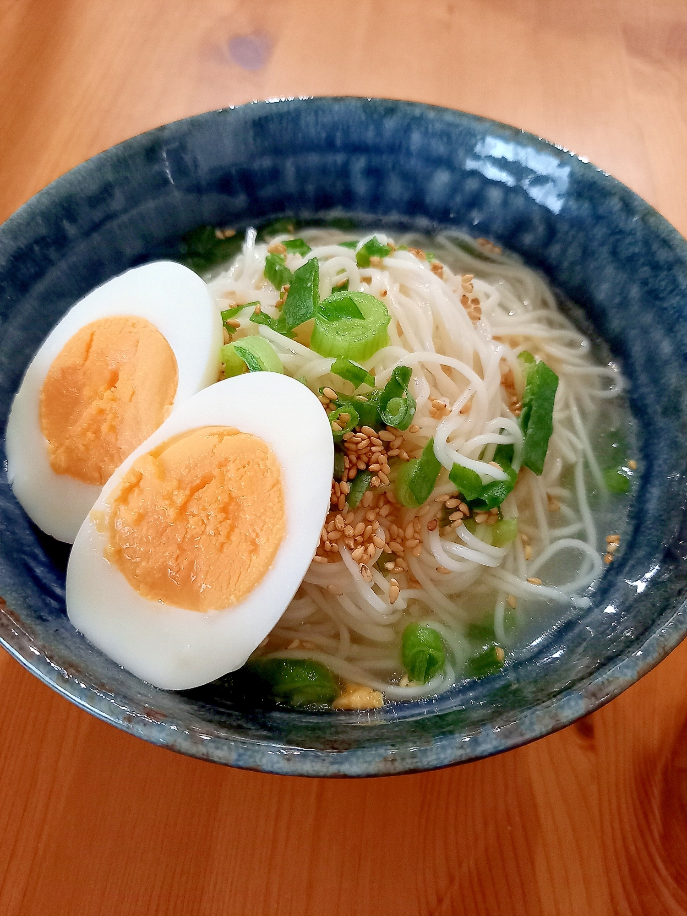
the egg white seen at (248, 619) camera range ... 11.6 centimeters
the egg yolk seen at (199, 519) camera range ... 11.9 centimeters
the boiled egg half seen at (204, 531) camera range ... 11.9 centimeters
